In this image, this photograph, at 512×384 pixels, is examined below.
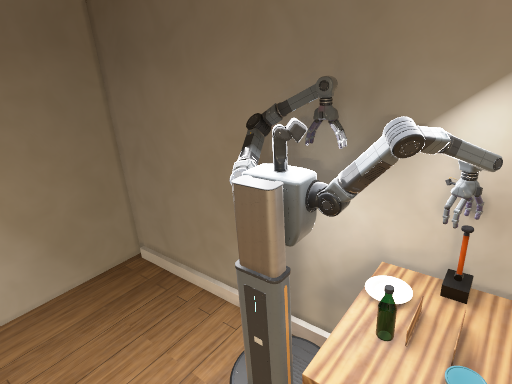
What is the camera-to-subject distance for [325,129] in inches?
68.83

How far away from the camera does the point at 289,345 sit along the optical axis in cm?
148.0

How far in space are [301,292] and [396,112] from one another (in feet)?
4.410

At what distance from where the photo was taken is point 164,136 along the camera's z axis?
2.650m

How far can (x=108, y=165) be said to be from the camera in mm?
3125

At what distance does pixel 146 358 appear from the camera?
2255 mm

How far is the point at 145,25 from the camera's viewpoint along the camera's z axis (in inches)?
92.92

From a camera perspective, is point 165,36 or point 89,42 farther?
point 89,42

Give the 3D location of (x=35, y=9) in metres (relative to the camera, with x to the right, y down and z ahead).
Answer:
(-1.660, -1.374, 2.463)

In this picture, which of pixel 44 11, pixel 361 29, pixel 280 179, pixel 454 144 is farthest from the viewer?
pixel 44 11

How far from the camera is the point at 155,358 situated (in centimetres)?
225.0

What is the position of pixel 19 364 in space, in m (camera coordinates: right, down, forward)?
(-1.648, 1.202, 2.279)

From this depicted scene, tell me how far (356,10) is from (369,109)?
0.440 m

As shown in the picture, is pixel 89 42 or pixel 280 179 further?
pixel 89 42

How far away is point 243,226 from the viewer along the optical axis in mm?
1324

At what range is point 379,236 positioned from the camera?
1756 millimetres

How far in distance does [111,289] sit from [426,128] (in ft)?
9.574

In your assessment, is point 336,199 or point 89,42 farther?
point 89,42

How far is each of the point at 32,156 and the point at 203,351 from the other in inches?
79.55

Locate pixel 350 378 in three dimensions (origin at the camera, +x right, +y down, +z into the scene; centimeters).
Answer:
(31.2, 61.5, 107.9)

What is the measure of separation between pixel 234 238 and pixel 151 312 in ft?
3.118

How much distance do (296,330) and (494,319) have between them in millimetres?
1328

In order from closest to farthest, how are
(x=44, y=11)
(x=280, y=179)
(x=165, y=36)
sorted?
1. (x=280, y=179)
2. (x=165, y=36)
3. (x=44, y=11)
